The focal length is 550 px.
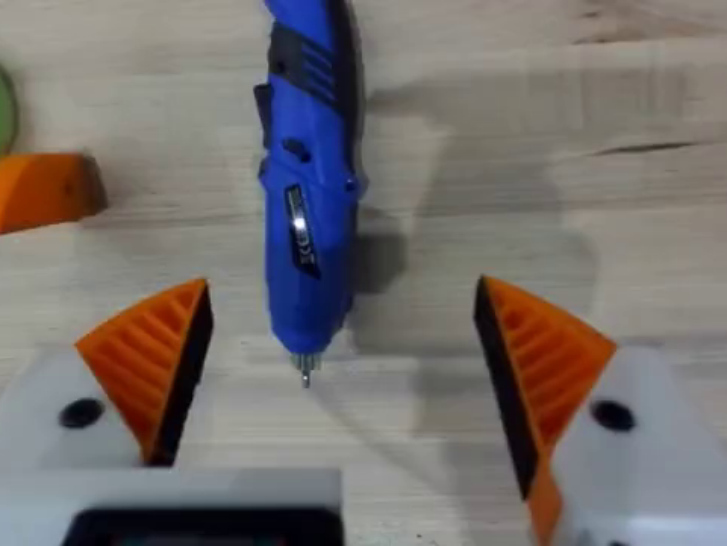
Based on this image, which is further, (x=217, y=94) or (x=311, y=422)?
(x=311, y=422)

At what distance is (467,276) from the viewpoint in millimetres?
339

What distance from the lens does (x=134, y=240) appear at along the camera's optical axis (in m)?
0.34

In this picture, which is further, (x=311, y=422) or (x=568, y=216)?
(x=311, y=422)

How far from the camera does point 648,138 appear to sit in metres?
0.32

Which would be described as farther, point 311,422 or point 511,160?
point 311,422

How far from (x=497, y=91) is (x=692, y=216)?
133 millimetres

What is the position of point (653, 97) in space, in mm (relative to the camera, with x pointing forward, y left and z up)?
(317, -161, 98)

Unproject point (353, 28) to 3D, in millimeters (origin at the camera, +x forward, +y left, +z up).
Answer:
(312, 6, 139)

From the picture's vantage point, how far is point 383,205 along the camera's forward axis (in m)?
0.33

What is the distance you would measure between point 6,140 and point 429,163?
0.834 ft

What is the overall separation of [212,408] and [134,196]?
5.73 inches

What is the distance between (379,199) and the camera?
1.087 feet

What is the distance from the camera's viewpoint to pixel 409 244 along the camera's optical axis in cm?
33.6

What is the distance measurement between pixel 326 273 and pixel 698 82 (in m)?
0.23

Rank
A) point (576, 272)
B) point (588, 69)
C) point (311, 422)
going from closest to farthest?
point (588, 69) → point (576, 272) → point (311, 422)

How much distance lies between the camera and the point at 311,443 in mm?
364

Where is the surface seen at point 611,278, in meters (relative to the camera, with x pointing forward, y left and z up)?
(0.337, -0.146, -0.003)

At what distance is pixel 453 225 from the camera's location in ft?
1.09

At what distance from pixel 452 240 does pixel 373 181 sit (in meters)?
0.06

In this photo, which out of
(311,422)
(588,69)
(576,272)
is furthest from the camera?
(311,422)

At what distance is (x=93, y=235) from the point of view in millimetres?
340

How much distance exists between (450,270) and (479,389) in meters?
0.08
